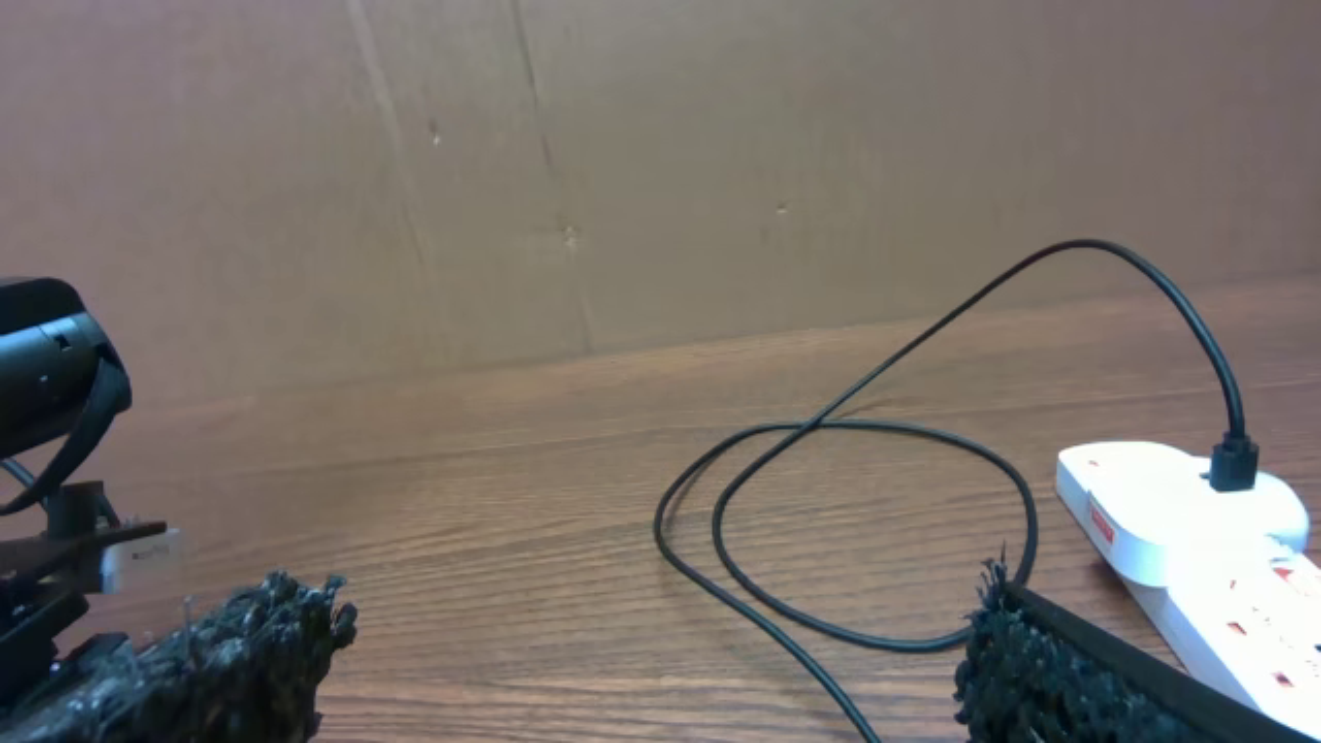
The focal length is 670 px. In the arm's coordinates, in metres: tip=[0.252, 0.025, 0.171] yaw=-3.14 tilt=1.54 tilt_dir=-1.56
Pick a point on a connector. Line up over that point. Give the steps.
Connector: pixel (1235, 450)
Where the gripper would land: below the picture
Gap right in the picture ≈ 0.214 m
Gap up in the picture ≈ 0.154 m
Picture right, in the arm's axes = (cos(yaw), sin(yaw)) = (cos(-3.14), sin(-3.14)) = (-1.000, -0.002)
Picture up, in the arm's axes = (-sin(yaw), cos(yaw)) = (0.002, -1.000)
Move = gap right · picture right + gap up · picture up = 0.214 · (-1.000, -0.002) + 0.154 · (0.002, -1.000) = (-0.214, -0.154) m
Target = tip + move = (0.252, 0.025) + (-0.214, -0.154) = (0.038, -0.129) m
Length of the move = √((-0.214)² + (-0.154)²) = 0.264 m
Lined up to begin with (within 0.02 m)? 0.264 ≥ 0.02, so no
